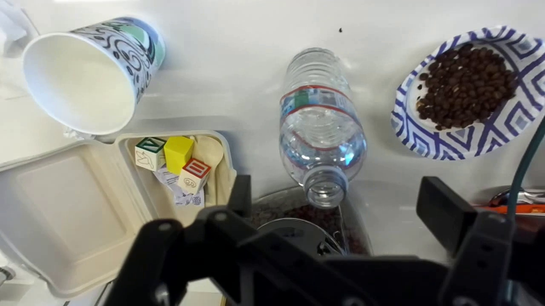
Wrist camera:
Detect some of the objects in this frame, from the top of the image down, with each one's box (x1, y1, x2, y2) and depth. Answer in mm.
1. crumpled paper: [0, 0, 38, 57]; 318 mm
2. patterned paper cup: [23, 17, 165, 135]; 286 mm
3. blue patterned paper bowl: [391, 26, 545, 160]; 293 mm
4. clear plastic bottle: [280, 48, 367, 208]; 213 mm
5. white takeout container: [0, 130, 236, 299]; 431 mm
6. wooden spoon: [192, 135, 224, 205]; 394 mm
7. yellow wooden block: [164, 136, 194, 175]; 379 mm
8. wooden letter block: [135, 137, 166, 171]; 379 mm
9. wooden letter block: [178, 159, 211, 195]; 383 mm

